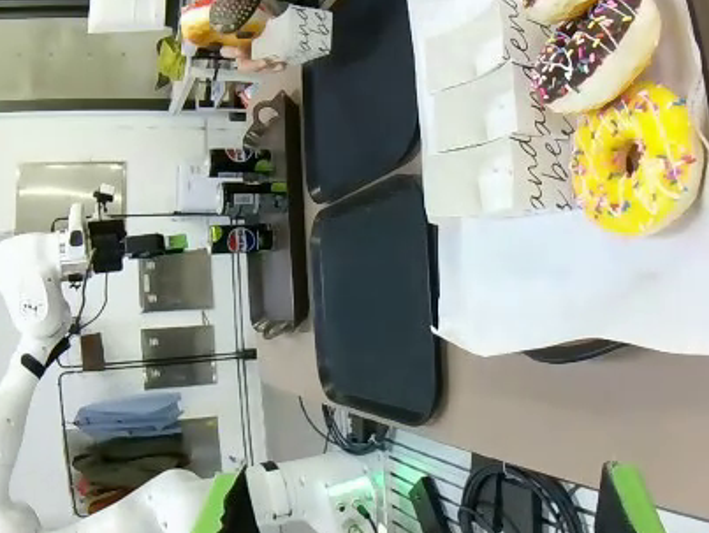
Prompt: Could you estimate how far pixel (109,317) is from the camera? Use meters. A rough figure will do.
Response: 3.85

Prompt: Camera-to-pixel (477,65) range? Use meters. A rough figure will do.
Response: 0.41

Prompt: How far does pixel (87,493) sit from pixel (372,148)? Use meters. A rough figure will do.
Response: 3.79

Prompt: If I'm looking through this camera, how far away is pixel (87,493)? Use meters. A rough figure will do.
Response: 3.66

